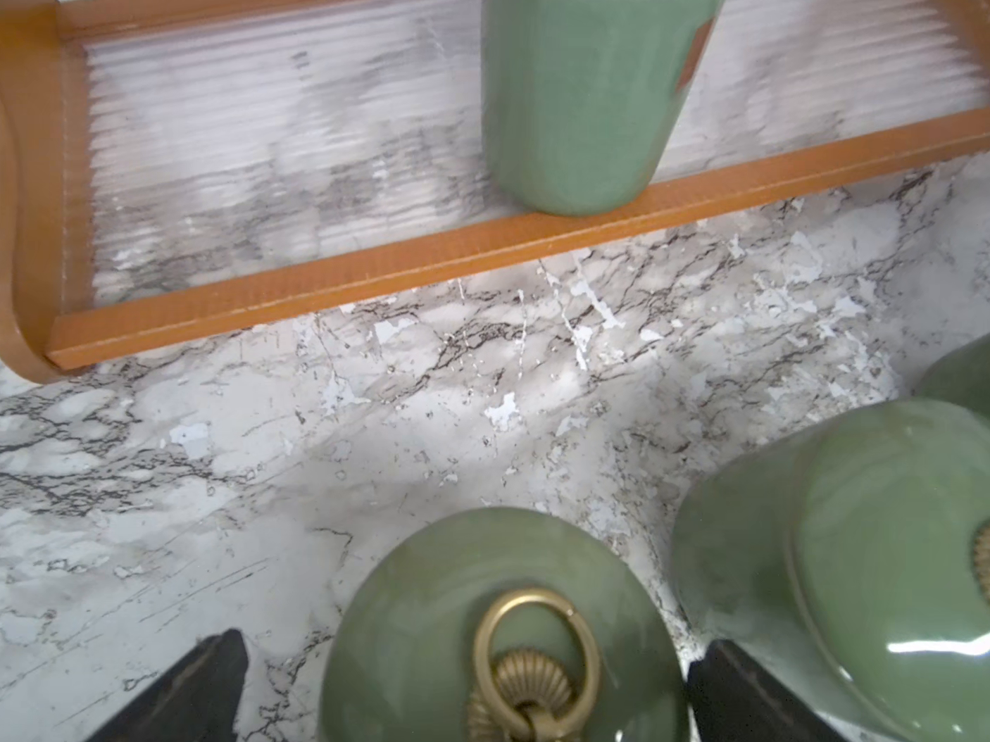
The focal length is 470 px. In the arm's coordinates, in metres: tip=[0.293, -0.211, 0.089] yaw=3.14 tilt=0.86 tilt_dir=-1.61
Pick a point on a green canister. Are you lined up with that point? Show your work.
Green canister: pixel (598, 29)
Going straight down, the gripper lands at: (462, 656)
Offset right in the picture ≈ 0.037 m
Offset up in the picture ≈ 0.146 m
Picture right, in the arm's axes = (cos(yaw), sin(yaw)) = (cos(3.14), sin(3.14)) = (-1.000, 0.002)
Picture up, in the arm's axes = (-sin(yaw), cos(yaw)) = (-0.002, -1.000)
Move = offset right × picture right + offset up × picture up = 0.037 × (-1.000, 0.002) + 0.146 × (-0.002, -1.000) = (-0.037, -0.146) m
Goal = tip + move = (0.293, -0.211) + (-0.037, -0.146) = (0.256, -0.357) m
Distance to move = √((-0.037)² + (-0.146)²) = 0.151 m
Lined up (within 0.02 m)? 0.151 ≥ 0.02, so no
